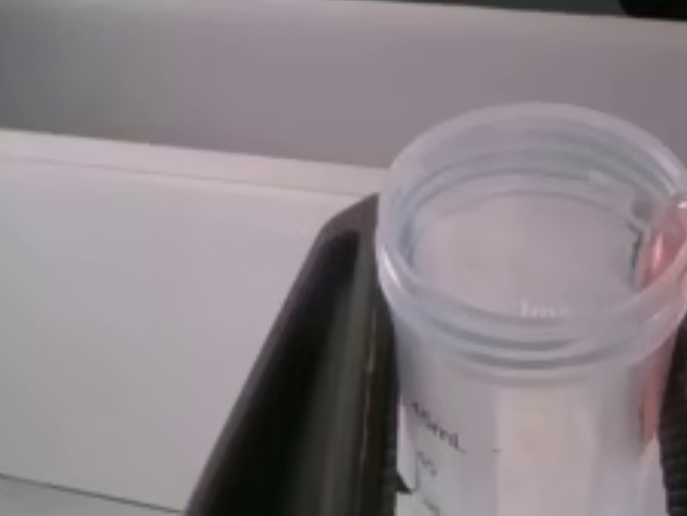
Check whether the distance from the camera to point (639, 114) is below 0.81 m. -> no
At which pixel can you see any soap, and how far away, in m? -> not in frame
